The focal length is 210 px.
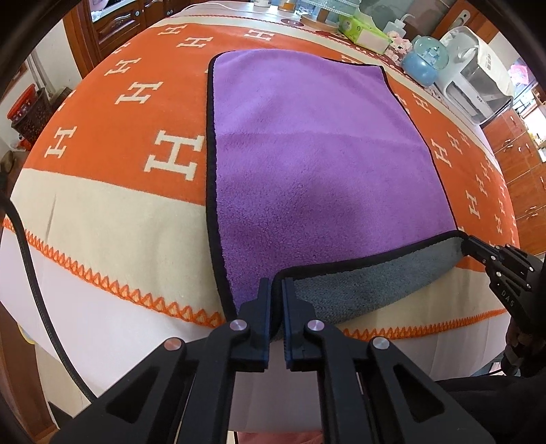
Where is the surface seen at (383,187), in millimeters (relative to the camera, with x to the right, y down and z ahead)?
(107, -42, 179)

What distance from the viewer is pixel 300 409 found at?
11.7cm

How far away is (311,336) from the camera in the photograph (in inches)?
2.71

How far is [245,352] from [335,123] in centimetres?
21.4

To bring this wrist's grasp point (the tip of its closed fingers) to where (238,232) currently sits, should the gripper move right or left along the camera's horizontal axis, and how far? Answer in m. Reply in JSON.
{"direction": "left", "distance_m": 0.022}

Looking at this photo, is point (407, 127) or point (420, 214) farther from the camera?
point (407, 127)

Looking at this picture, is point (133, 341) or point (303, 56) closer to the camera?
point (133, 341)

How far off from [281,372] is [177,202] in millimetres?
144

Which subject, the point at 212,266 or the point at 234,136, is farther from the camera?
the point at 234,136

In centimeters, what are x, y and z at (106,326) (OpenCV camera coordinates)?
(-12.0, 6.9, 10.6)

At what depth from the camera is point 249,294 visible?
129 millimetres

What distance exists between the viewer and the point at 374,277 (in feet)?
0.465

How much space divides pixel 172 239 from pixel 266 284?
7.4 centimetres

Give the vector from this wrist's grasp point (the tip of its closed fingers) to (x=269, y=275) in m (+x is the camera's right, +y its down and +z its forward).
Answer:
(-0.001, -0.006, 0.006)

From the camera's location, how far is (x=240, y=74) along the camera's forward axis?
0.187 m

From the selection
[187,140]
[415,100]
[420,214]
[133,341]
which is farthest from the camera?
[415,100]

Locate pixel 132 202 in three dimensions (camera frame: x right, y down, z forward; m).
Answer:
(-0.107, -0.022, 0.135)

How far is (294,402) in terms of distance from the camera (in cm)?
11.9

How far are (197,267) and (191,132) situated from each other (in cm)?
11.7

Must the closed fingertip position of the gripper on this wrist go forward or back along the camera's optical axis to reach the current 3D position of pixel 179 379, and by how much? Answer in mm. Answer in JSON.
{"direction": "back", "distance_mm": 80}

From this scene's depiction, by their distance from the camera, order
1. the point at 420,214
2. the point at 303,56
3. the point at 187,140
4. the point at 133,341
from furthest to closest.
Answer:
the point at 303,56 → the point at 420,214 → the point at 187,140 → the point at 133,341

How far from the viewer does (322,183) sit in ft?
0.539

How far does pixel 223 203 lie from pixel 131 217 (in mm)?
73

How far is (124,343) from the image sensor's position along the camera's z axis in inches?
4.18

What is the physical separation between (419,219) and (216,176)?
0.659 feet

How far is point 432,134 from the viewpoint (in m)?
0.256

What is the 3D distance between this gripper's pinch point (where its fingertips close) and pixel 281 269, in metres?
0.014
